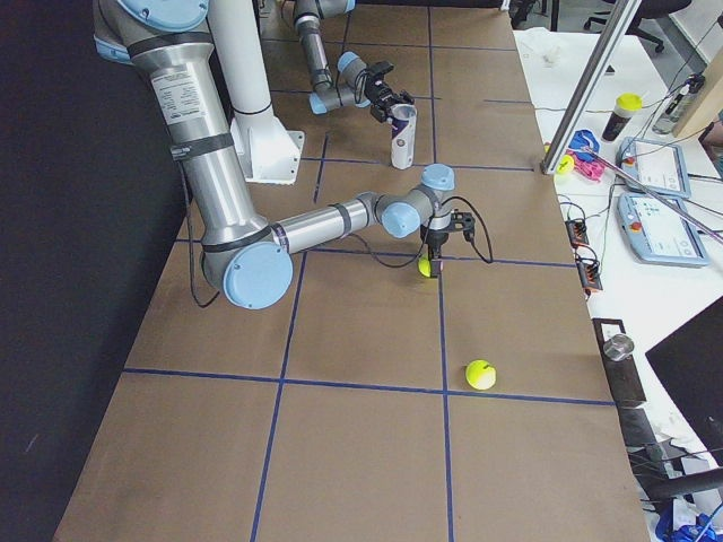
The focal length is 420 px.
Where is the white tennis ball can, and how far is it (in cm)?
(403, 114), 133.2 cm
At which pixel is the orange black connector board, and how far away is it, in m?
(588, 264), 1.304 m
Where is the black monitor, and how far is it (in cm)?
(686, 363), 89.5 cm
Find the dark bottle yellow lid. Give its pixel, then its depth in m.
(626, 103), 1.561 m
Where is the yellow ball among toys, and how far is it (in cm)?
(566, 165), 154.5 cm
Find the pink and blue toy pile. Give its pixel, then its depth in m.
(588, 159), 1.610 m
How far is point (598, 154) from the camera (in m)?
1.627
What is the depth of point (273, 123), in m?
1.340
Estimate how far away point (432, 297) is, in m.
1.160
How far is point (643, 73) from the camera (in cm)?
199.4
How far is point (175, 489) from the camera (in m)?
0.889
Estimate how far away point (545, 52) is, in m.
2.096
